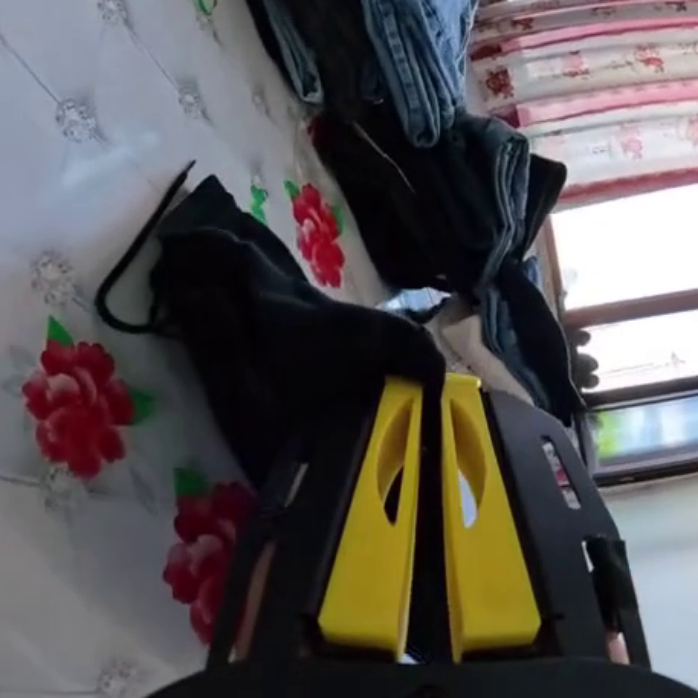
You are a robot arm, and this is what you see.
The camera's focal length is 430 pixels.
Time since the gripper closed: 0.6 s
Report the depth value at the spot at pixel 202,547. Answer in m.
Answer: 0.39 metres
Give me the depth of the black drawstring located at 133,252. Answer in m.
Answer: 0.39 metres
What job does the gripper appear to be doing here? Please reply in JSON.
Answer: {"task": "picking up or handling a dark garment near a pile of clothes"}
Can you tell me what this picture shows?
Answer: A black gripper with yellow fingers holds a dark garment over a white, shiny surface with red flowers, with denim and dark clothes piled nearby and a curtained window to the side.
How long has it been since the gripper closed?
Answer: 0.6 s
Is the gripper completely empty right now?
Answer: No, it has a piece of dark fabric between its tips.
